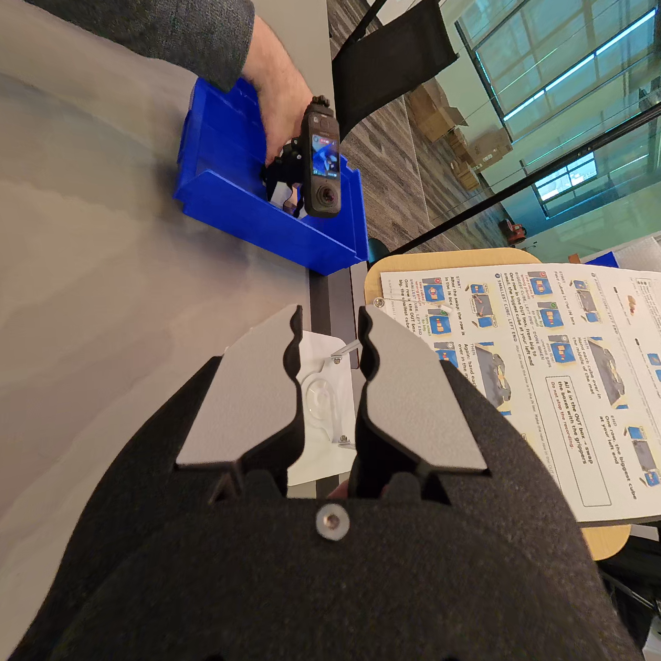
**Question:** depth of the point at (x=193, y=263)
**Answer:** 37.0 centimeters

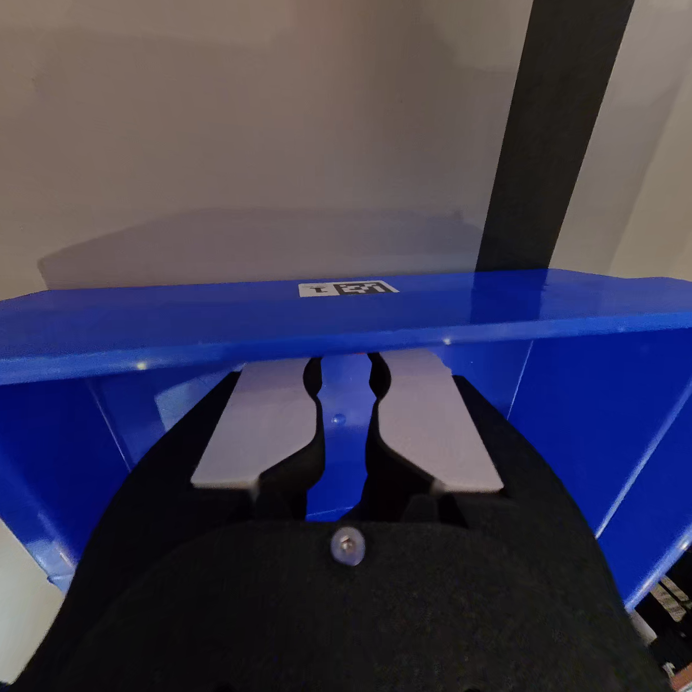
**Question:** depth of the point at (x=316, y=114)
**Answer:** 12.2 centimeters

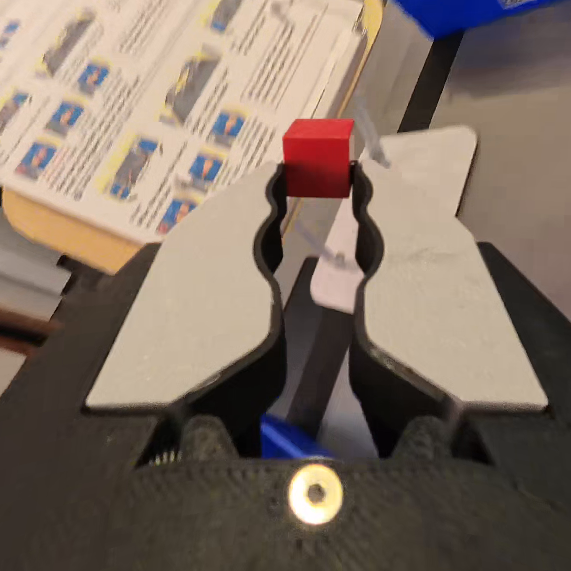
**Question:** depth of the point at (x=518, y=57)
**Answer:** 40.8 centimeters

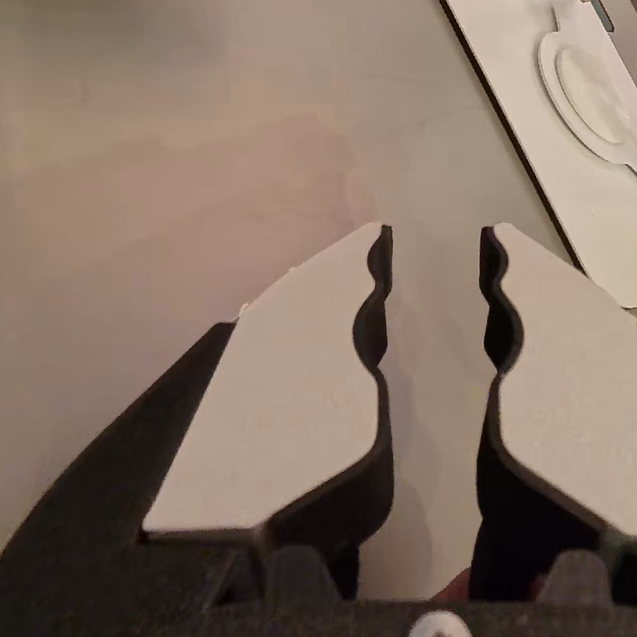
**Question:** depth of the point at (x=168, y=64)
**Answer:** 16.5 centimeters

